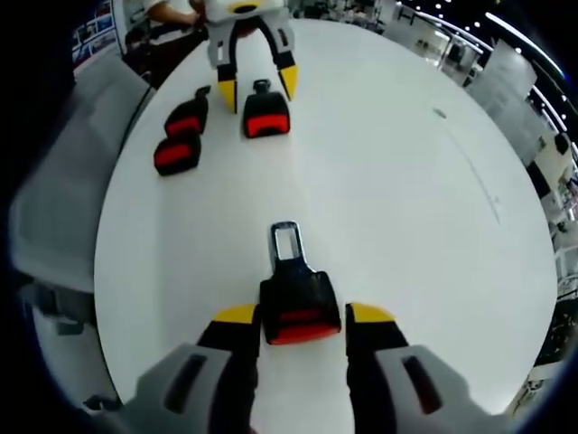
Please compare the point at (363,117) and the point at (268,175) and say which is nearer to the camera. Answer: point at (268,175)
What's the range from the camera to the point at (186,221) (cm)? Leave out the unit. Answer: 15.8
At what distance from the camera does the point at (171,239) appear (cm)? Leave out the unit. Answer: 15.0
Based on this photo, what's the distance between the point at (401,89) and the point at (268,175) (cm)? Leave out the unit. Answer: 37.9
